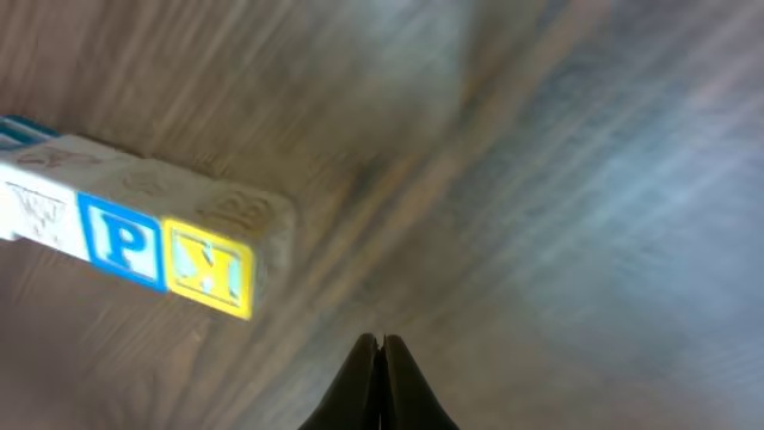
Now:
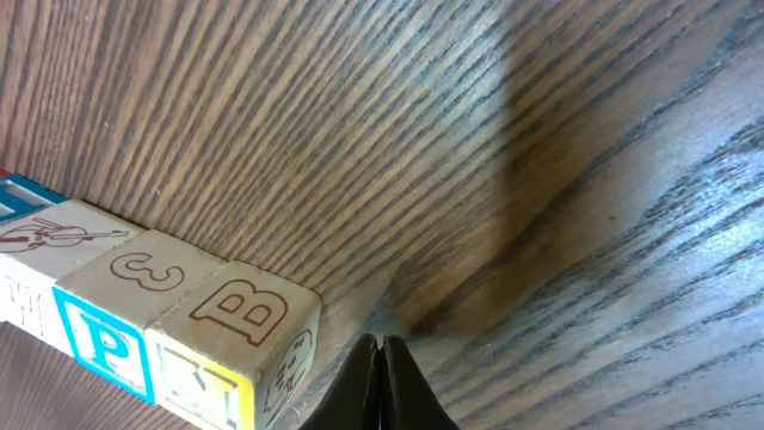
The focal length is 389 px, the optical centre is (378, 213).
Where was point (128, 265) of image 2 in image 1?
[138, 180]
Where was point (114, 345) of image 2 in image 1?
[130, 240]
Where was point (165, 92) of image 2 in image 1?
[167, 36]
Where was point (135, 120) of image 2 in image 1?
[138, 60]
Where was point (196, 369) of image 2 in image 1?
[205, 248]
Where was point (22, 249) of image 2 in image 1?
[41, 168]
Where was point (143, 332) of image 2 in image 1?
[161, 222]
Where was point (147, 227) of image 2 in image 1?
[144, 156]
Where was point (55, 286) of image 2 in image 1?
[80, 192]
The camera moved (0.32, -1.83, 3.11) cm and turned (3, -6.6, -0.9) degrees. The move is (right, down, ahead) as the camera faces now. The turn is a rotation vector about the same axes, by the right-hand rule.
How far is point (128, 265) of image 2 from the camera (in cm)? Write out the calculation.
Same point in image 1: (138, 180)
Lens distortion: small
Without the rotation = (138, 180) rotated by (-3, 6.6, 0.9) degrees = (197, 199)
Shift in x = 197 - 128 = 69 px
Pixels from centre = 197 - 378 = -181 px
Depth = (focal length * move right - pixels from centre * move ahead) / shift = (389 * 0.32 - (-181) * 3.11) / 69 = (124.48 - (-562.91)) / 69 = 687.39 / 69 = 10.0 cm
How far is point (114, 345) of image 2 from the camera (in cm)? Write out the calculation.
Same point in image 1: (130, 240)
Lens distortion: small
Without the rotation = (130, 240) rotated by (-3, 6.6, 0.9) degrees = (187, 255)
Shift in y = 255 - 345 = -90 px
Pixels from centre = 255 - 213 = 42 px
Depth = (focal length * move down - pixels from centre * move ahead) / shift = (389 * (-1.83) - 42 * 3.11) / (-90) = (-711.87 - 130.62) / (-90) = -842.49 / (-90) = 9.4 cm
